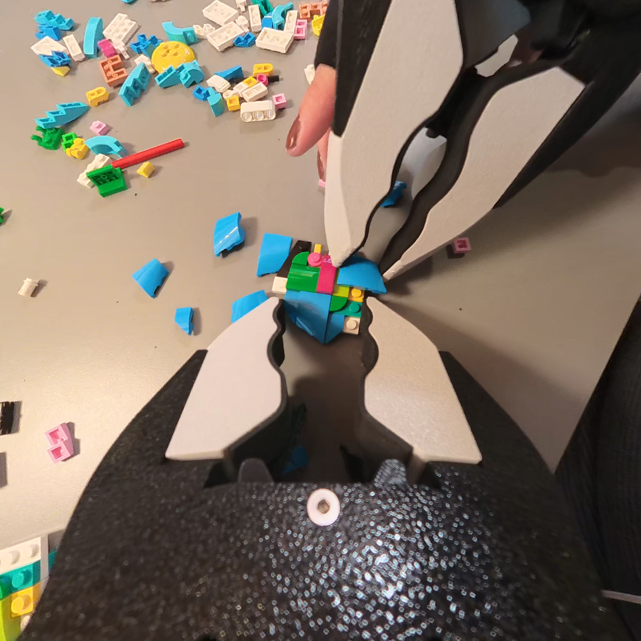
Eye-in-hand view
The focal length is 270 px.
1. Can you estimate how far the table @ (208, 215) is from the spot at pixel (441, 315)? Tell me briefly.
Approximately 5.9 in.
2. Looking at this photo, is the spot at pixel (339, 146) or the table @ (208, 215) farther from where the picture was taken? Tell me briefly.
The more distant is the table @ (208, 215).
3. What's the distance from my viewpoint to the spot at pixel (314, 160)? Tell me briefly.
About 6.9 in from the camera.
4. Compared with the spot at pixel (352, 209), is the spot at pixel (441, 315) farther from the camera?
Yes
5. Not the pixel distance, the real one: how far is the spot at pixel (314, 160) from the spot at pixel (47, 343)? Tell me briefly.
approx 7.4 in
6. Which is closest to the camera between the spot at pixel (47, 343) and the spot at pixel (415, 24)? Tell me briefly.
I'd say the spot at pixel (415, 24).
